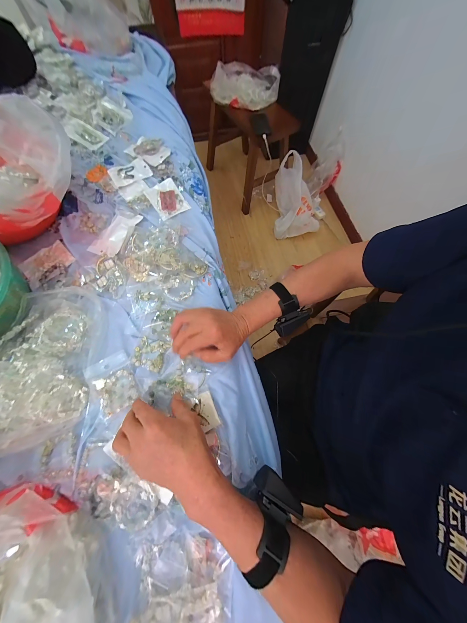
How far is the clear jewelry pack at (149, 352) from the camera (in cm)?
36.6
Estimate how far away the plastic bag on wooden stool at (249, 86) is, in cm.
100.6
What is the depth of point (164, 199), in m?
0.483
